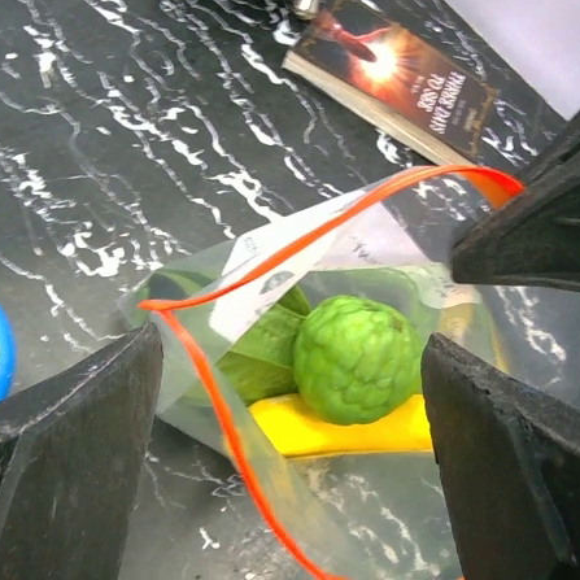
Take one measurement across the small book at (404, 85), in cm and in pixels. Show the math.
Physical size ≈ 20.6 cm
Edge pixels: (310, 25), (482, 135)
Size in the image = √((482 − 310)² + (135 − 25)²) = 204 px
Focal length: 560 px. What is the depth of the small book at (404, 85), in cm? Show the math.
Distance = focal length × physical size / size in the image = 560 × 20.6 / 204 = 56.5 cm
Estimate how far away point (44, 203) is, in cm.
40.1
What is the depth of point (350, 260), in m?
0.191
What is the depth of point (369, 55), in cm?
56.6
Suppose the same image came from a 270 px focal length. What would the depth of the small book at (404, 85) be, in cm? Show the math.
Distance = focal length × physical size / size in the image = 270 × 20.6 / 204 = 27.3 cm
